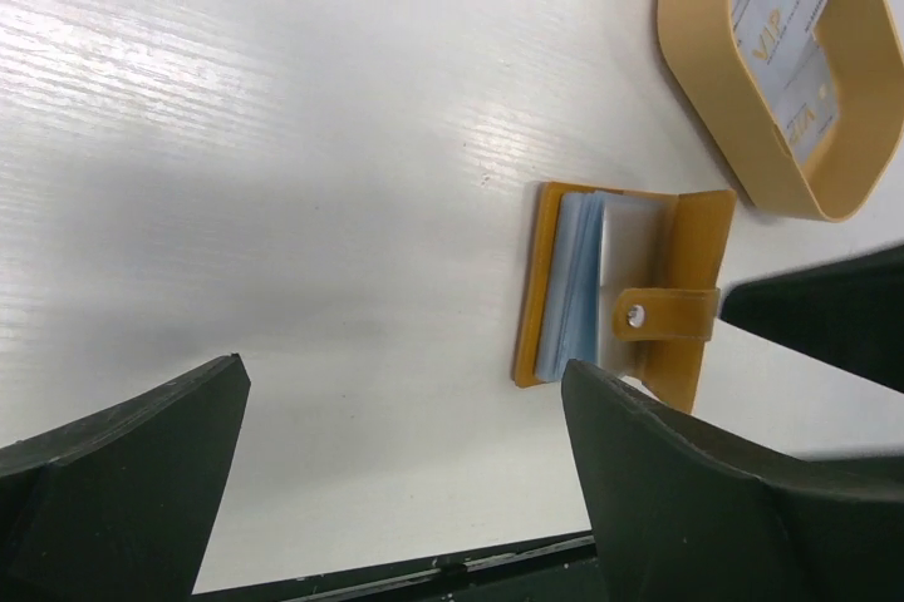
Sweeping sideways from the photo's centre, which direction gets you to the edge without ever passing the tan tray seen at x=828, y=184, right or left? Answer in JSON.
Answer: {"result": "left"}
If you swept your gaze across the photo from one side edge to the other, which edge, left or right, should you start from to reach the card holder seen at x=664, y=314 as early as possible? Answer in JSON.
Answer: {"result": "right"}
